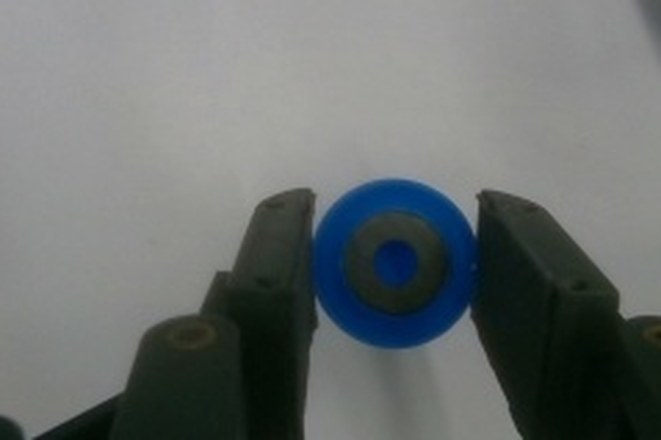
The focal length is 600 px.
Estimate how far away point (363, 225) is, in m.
0.09
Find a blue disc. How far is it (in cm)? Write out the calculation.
Location: (383, 197)
Endpoints: (394, 181), (394, 347)
Apparent size = 347 - 181 = 166 px
Real size: about 2.4 cm
Distance from the camera = focal length * real size / apparent size = 600 * 2.4 / 166 = 8.7 cm
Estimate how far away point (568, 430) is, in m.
0.07
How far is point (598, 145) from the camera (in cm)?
14.7
